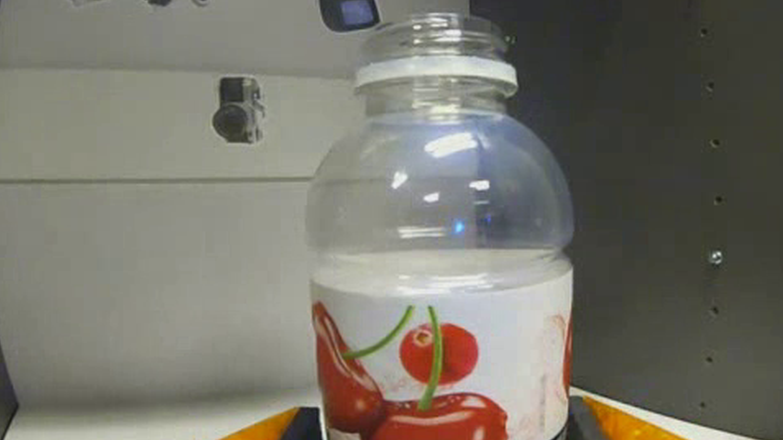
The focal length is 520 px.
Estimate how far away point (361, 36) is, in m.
0.39
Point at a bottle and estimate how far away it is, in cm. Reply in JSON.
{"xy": [442, 220], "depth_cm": 10.7}
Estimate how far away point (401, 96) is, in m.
0.12
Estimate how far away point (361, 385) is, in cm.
10.2
